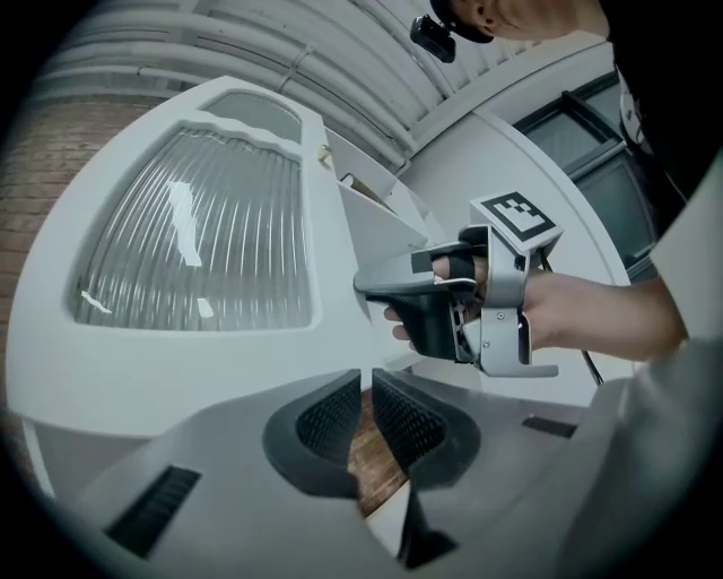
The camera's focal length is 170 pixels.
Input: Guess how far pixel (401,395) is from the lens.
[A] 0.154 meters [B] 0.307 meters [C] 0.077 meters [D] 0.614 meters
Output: C
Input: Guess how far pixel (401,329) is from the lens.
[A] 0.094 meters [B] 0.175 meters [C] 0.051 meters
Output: B
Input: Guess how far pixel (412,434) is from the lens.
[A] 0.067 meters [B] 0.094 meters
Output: A
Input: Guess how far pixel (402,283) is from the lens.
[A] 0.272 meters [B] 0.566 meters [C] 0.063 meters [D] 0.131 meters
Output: D
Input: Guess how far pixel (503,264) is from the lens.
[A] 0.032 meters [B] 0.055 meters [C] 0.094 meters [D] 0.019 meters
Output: C
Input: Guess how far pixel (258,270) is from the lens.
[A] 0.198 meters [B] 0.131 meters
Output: B
